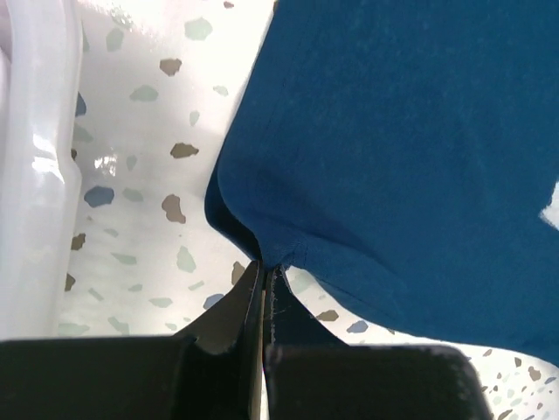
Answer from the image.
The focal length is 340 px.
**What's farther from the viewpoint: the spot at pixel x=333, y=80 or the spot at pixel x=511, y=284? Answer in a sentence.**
From the camera's viewpoint, the farther of the spot at pixel x=333, y=80 and the spot at pixel x=511, y=284 is the spot at pixel x=511, y=284.

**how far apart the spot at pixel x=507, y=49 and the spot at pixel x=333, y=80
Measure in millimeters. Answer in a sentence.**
The segment joining the spot at pixel x=507, y=49 and the spot at pixel x=333, y=80 has a length of 124 mm.

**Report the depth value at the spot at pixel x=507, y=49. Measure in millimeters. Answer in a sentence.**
The distance between the lens and the spot at pixel x=507, y=49 is 222 mm.

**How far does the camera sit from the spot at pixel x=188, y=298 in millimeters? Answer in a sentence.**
The spot at pixel x=188, y=298 appears at a camera distance of 227 mm.

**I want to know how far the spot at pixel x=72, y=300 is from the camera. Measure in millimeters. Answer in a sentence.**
The spot at pixel x=72, y=300 appears at a camera distance of 207 mm.

